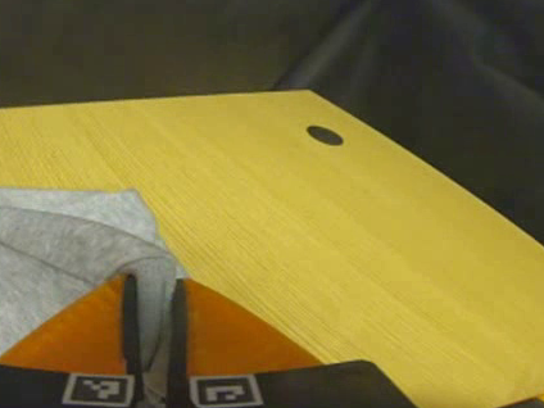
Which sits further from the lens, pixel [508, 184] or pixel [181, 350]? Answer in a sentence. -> Of the two, pixel [181, 350] and pixel [508, 184], the farther is pixel [508, 184].
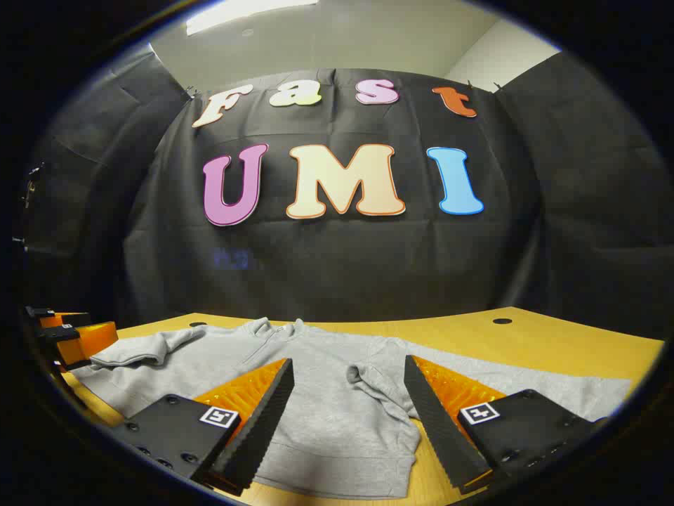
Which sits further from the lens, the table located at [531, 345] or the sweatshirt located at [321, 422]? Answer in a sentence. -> Of the two, the sweatshirt located at [321, 422] and the table located at [531, 345], the farther is the table.
